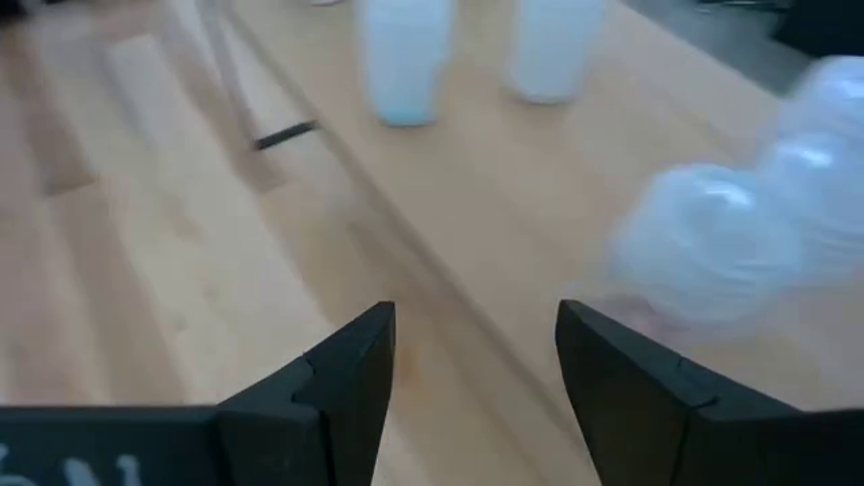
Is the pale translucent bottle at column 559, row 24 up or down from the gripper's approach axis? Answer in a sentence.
In the gripper frame, the vertical direction toward the pale translucent bottle at column 559, row 24 is up.
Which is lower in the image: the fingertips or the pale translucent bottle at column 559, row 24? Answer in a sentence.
The fingertips are lower in the image.
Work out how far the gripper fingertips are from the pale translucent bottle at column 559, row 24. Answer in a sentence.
The straight-line distance between the gripper tips and the pale translucent bottle at column 559, row 24 is 13.9 cm.
